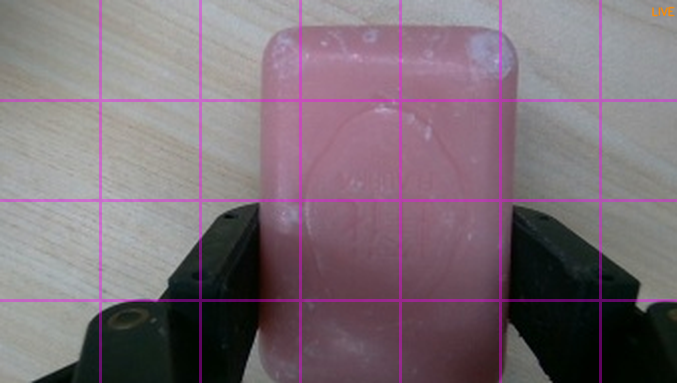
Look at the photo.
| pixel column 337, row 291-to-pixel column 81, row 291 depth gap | 1.5 inches |
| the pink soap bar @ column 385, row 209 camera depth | 3.2 inches |
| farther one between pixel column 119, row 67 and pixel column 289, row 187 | Pixel column 119, row 67 |
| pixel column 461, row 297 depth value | 3.2 inches |
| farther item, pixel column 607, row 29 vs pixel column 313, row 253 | Pixel column 607, row 29 |
